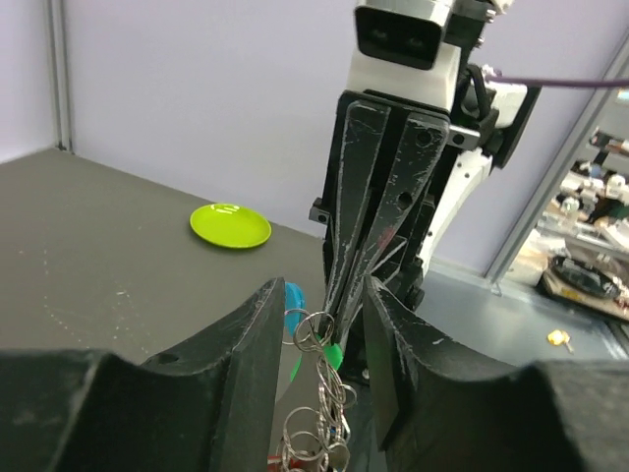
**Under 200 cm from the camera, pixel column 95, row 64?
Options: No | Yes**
Yes

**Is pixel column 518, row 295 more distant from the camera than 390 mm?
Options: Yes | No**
Yes

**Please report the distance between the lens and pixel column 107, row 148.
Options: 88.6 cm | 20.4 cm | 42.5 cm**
88.6 cm

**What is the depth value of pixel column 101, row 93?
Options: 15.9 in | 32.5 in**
32.5 in

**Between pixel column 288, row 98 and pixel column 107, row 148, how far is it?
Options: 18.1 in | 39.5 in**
18.1 in

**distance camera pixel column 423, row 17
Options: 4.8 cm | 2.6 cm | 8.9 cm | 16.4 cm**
16.4 cm

